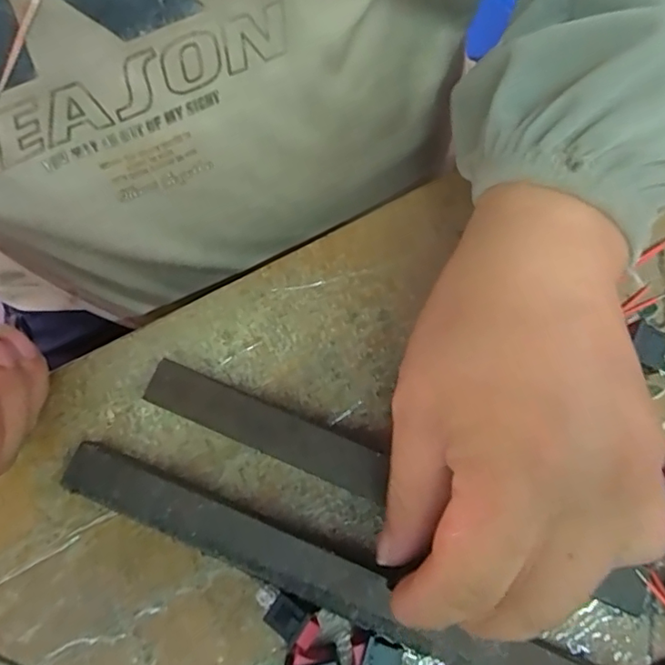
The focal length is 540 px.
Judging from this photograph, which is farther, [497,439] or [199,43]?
[199,43]

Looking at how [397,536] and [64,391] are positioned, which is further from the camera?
[64,391]

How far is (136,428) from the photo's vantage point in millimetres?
250

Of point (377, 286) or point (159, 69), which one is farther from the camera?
point (377, 286)

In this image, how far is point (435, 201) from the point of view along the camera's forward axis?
27.2cm

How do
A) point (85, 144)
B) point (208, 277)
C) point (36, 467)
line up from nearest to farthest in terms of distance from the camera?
point (85, 144)
point (36, 467)
point (208, 277)

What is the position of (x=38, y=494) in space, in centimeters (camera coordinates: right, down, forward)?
(-13.0, 7.1, 24.4)

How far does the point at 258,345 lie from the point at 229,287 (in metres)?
0.033

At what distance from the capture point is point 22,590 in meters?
0.233

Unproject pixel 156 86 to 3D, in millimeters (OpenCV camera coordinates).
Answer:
(-71, -100, 214)

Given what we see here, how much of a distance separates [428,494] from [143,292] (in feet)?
0.641

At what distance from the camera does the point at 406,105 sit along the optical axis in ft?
0.873

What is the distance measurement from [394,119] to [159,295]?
158mm

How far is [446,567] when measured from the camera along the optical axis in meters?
0.154

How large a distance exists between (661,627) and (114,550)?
0.759 feet

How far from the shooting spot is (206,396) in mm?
238

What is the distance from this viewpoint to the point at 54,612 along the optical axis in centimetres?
23.1

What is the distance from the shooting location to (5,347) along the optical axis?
22.0cm

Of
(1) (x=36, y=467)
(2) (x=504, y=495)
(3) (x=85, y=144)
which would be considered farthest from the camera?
(1) (x=36, y=467)

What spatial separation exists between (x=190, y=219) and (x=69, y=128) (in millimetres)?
62

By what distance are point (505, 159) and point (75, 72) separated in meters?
0.163

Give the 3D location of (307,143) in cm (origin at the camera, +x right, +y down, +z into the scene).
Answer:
(-1.1, -8.7, 24.4)

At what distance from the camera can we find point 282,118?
234 millimetres
